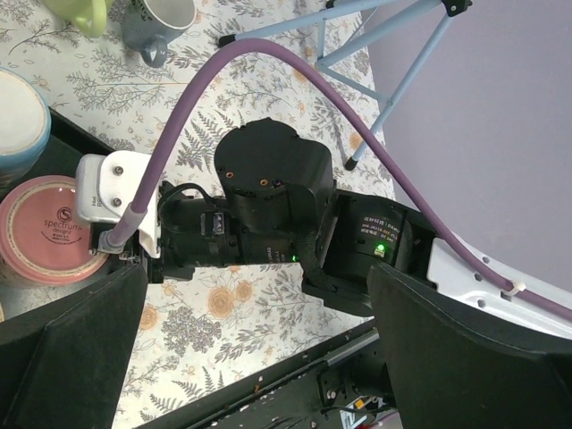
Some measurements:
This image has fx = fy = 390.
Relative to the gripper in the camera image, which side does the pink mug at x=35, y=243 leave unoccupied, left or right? right
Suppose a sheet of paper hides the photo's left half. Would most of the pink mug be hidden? yes
